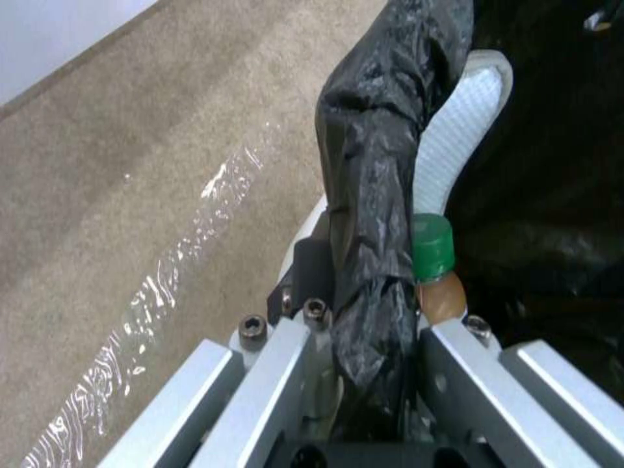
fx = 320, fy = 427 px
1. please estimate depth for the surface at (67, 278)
Approximately 13.4 inches
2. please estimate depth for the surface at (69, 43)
Approximately 15.0 inches
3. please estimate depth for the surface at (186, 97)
Approximately 18.1 inches
